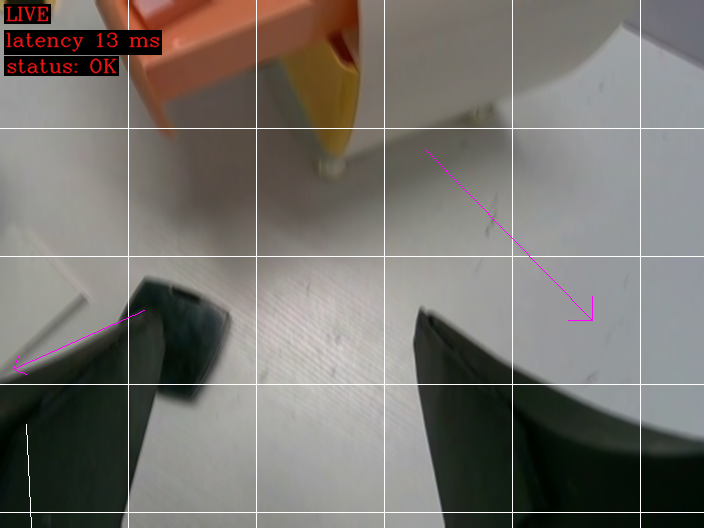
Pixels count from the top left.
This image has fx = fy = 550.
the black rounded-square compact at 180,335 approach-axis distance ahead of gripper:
4.3 inches.
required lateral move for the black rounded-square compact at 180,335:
Left.
